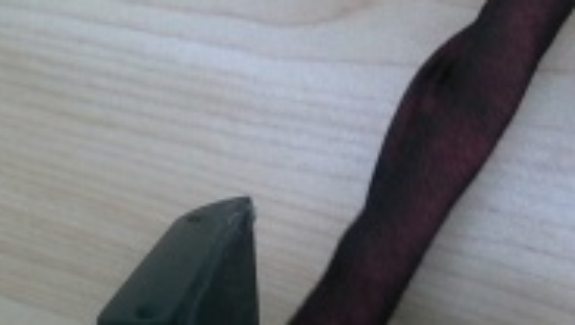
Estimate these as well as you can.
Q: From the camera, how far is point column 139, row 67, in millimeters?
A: It's roughly 177 mm from the lens.
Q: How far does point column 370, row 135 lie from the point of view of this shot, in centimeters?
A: I'd say 16.0 cm.
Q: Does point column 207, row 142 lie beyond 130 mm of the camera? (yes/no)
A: yes
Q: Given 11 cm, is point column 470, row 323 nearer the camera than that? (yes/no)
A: no
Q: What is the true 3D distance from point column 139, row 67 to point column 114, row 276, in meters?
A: 0.052 m
